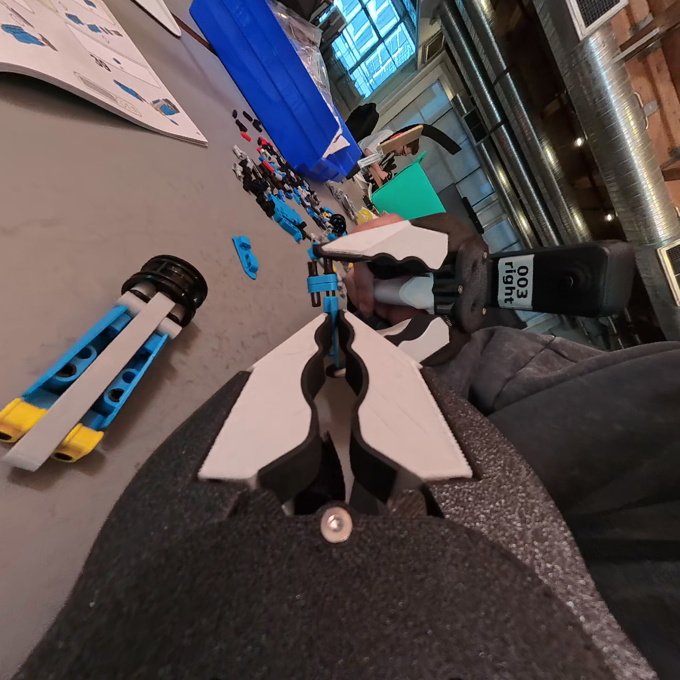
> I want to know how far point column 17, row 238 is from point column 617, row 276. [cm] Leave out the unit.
28.9
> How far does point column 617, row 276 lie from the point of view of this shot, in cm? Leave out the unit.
16.2
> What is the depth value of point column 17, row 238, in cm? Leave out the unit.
11.3
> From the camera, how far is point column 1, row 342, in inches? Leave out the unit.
3.7
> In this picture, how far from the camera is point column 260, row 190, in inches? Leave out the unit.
12.5
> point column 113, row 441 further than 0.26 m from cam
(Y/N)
N
